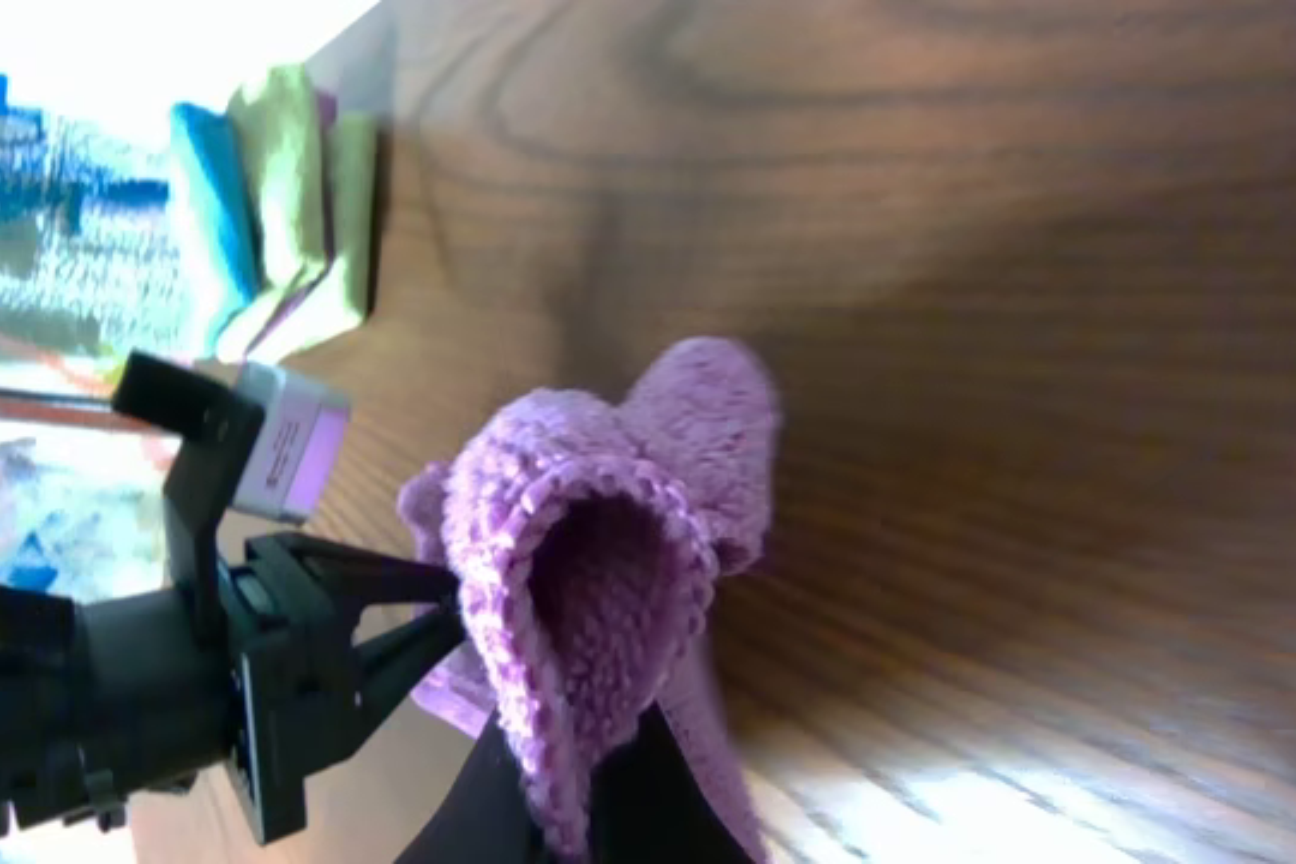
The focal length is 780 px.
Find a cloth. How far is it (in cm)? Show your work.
Pixel: (207, 190)
Endpoints: (195, 106), (227, 322)
Size in pixels = sqrt((227 - 195)^2 + (322 - 106)^2) = 218 px
Physical size: about 11.9 cm
Distance = focal length * physical size / size in pixels = 780 * 11.9 / 218 = 42.6 cm
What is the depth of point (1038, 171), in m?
0.16
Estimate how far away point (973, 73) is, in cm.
17.0
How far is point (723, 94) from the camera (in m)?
0.23
